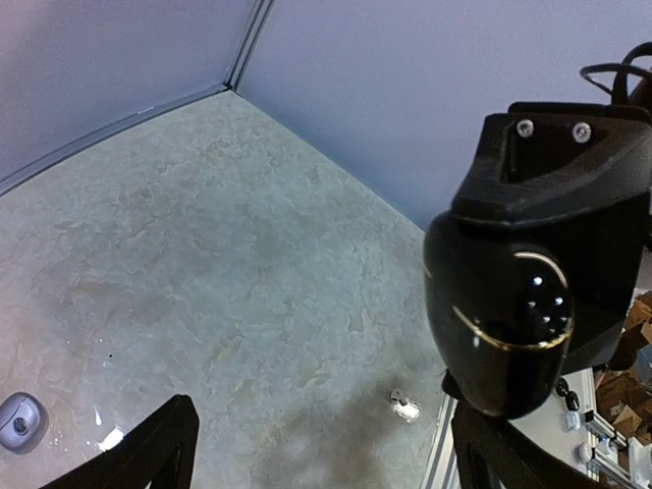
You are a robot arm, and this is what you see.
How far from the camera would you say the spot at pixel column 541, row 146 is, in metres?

The camera is 0.099 metres from the spot at pixel column 541, row 146.

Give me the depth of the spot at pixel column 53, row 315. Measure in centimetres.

The spot at pixel column 53, row 315 sits about 30.5 centimetres away.

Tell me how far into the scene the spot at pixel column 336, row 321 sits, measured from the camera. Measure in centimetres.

49.4 centimetres or so.

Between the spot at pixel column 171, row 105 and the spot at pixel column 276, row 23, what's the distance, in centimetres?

Around 30.9 centimetres, point to point.

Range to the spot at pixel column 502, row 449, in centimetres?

Close to 6.3 centimetres.

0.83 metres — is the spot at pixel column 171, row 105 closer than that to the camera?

Yes

